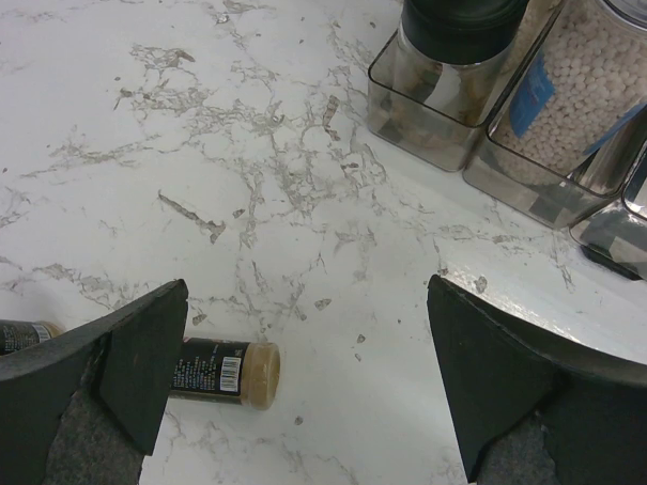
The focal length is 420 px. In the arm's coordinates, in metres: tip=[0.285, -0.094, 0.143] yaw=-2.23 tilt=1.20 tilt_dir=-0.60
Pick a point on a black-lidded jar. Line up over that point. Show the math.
Black-lidded jar: pixel (460, 22)
Spot straight below the gripper: (341, 329)
Gap right in the image ≈ 0.071 m
Gap up in the image ≈ 0.131 m
Image right, in the arm's axes = (cos(yaw), sin(yaw)) = (cos(-2.23), sin(-2.23)) = (-0.612, -0.790)
Image up, in the arm's axes = (-sin(yaw), cos(yaw)) = (0.790, -0.612)
Move = gap right × image right + gap up × image up = 0.071 × (-0.612, -0.790) + 0.131 × (0.790, -0.612) = (0.060, -0.136) m
Goal = tip + move = (0.285, -0.094) + (0.060, -0.136) = (0.345, -0.230) m
Length of the move = √(0.060² + (-0.136)²) = 0.149 m
Lined up before moving (within 0.02 m)? 0.149 ≥ 0.02, so no
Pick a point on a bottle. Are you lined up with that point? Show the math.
Bottle: pixel (217, 370)
Spot straight below the gripper: (341, 329)
Gap right in the image ≈ -0.068 m
Gap up in the image ≈ -0.026 m
Image right, in the arm's axes = (cos(yaw), sin(yaw)) = (cos(-2.23), sin(-2.23)) = (-0.612, -0.790)
Image up, in the arm's axes = (-sin(yaw), cos(yaw)) = (0.790, -0.612)
Move = gap right × image right + gap up × image up = -0.068 × (-0.612, -0.790) + (-0.026) × (0.790, -0.612) = (0.021, 0.070) m
Goal = tip + move = (0.285, -0.094) + (0.021, 0.070) = (0.306, -0.024) m
Length of the move = √(0.021² + 0.070²) = 0.073 m
Lined up (within 0.02 m)? 0.073 ≥ 0.02, so no
